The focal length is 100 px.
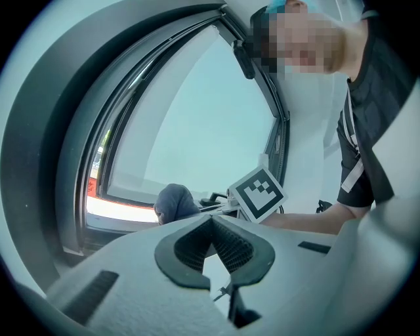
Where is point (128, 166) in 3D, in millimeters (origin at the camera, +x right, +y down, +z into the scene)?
(-229, -1, 230)

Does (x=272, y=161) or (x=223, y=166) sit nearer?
(x=223, y=166)

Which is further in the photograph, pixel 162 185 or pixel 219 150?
pixel 219 150

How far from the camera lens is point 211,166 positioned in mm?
428

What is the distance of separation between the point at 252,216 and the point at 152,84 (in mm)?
362

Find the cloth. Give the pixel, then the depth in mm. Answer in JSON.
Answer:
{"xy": [175, 203], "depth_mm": 158}

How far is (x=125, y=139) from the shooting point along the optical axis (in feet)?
0.676

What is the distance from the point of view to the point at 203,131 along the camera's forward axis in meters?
0.361

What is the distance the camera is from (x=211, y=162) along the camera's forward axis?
0.423 meters

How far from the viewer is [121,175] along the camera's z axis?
8.65 inches

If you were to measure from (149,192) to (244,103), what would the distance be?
0.593 meters

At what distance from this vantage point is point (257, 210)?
0.394 feet

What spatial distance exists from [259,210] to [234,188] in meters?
0.046

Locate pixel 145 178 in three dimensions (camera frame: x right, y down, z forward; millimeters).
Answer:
(-198, 33, 269)

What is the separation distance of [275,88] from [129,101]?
0.725m

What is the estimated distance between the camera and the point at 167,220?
14.3 centimetres

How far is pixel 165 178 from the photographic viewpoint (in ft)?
1.017

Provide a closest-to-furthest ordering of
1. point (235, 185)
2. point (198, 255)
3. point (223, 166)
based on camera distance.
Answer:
point (198, 255)
point (235, 185)
point (223, 166)
